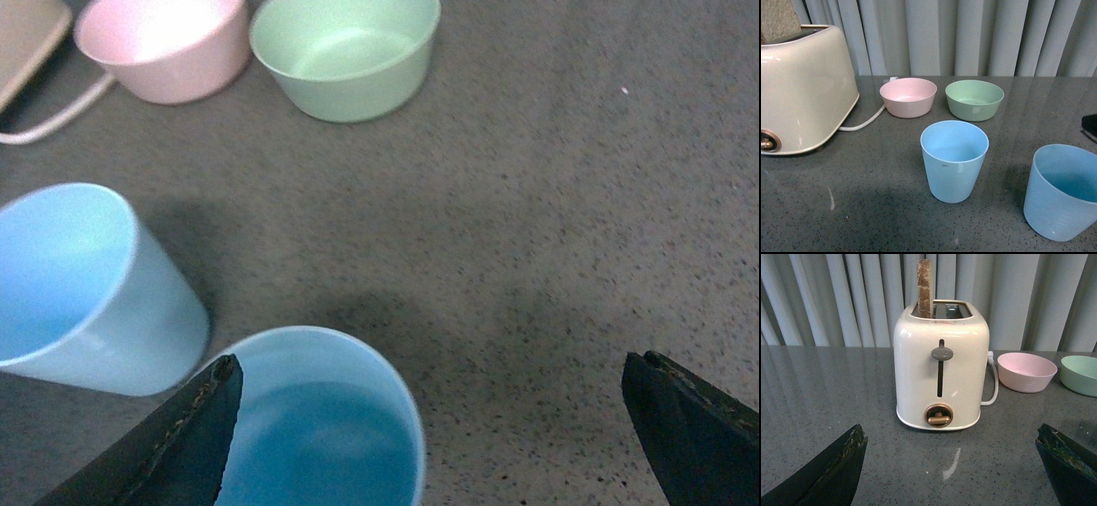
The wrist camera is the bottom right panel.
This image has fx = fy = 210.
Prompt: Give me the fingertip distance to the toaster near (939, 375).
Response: 156 mm

